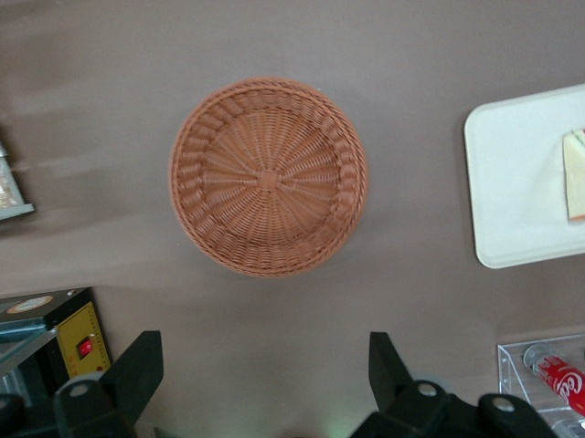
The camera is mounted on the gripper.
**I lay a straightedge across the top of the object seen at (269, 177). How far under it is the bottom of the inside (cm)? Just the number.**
4.7

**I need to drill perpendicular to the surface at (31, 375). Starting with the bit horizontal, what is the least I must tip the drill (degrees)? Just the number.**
57

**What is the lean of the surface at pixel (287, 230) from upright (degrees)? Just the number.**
88

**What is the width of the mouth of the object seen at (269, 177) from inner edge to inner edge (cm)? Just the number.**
27.4

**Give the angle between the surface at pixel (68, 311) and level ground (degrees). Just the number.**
89

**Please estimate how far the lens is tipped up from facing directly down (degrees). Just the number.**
11

